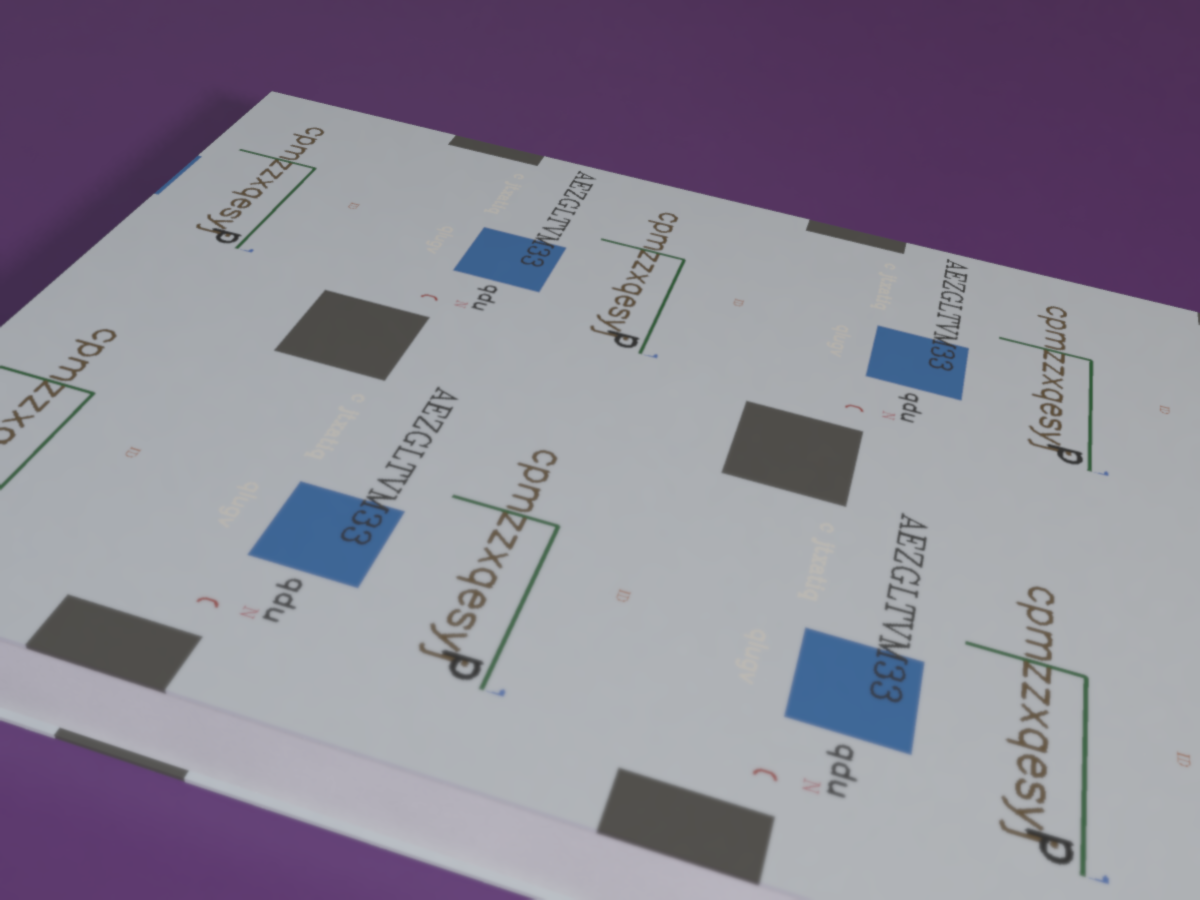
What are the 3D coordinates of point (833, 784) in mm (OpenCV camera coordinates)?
(33, 48, 182)

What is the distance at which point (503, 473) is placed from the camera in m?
0.22

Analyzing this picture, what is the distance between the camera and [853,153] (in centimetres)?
37.1

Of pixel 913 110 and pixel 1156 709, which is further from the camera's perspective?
pixel 913 110

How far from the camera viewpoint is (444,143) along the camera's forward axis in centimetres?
30.7

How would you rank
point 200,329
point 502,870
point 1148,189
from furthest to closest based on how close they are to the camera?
point 1148,189 → point 200,329 → point 502,870

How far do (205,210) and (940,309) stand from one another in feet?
0.52

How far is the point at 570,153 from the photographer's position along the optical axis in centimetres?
35.6

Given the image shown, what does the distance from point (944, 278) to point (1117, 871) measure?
0.473 ft

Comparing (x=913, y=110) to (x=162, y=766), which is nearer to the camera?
(x=162, y=766)

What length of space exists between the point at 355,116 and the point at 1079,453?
0.607ft

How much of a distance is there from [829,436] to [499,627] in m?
0.08

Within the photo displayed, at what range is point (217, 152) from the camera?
0.964 feet

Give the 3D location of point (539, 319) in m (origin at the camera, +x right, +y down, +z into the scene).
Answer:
(-0.012, -0.026, 0.258)

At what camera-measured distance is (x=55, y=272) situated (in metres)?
0.29

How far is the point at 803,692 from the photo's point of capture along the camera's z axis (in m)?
0.19

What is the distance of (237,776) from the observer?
196 mm

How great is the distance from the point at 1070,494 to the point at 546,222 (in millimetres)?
125

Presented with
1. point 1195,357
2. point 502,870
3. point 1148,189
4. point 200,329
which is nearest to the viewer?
point 502,870

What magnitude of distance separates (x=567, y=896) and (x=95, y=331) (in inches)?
5.39

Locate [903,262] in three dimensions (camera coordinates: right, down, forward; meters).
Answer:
(0.068, -0.042, 0.287)

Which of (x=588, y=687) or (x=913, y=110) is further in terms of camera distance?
(x=913, y=110)

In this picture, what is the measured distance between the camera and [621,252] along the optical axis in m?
0.28
